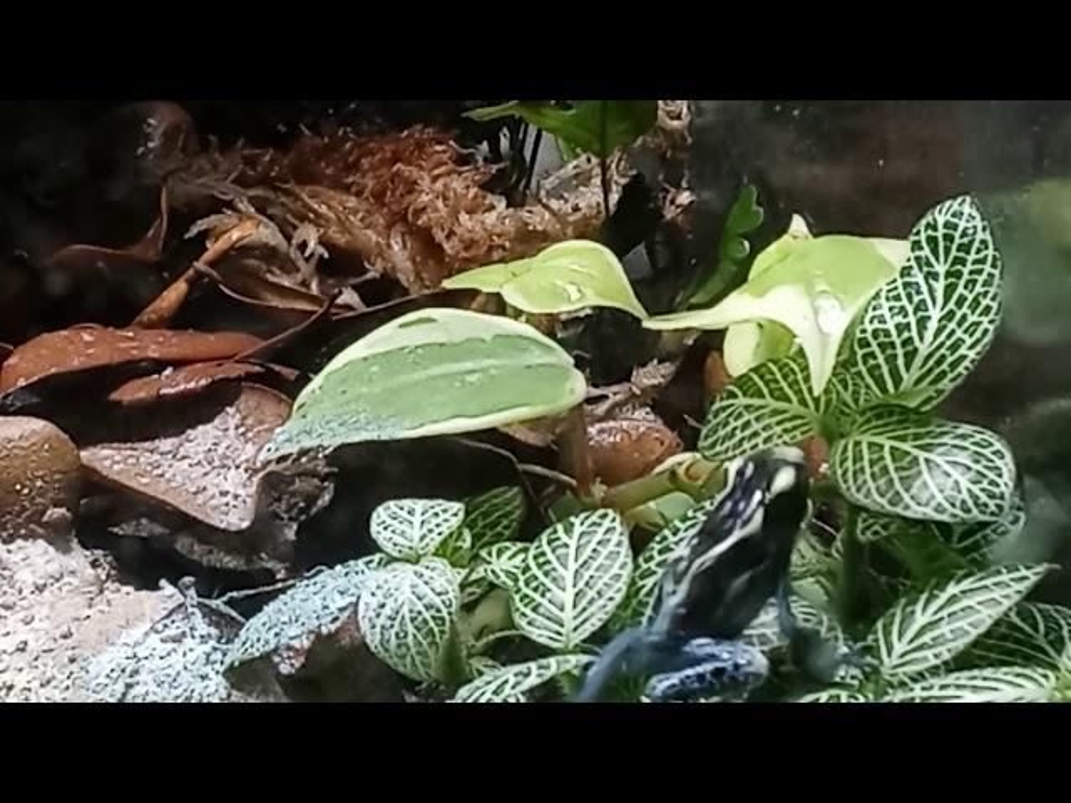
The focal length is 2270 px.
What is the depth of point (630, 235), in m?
0.42
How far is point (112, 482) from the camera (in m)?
0.38
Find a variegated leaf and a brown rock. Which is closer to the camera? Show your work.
Variegated leaf: at (931, 311), depth ≈ 35.1 cm
Brown rock: at (630, 447), depth ≈ 39.2 cm
Comparison: 35.1 < 39.2
Answer: variegated leaf
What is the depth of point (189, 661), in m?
0.36
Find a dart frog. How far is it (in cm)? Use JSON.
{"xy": [725, 596], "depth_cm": 33.1}
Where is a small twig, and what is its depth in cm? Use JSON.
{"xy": [189, 278], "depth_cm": 41.1}
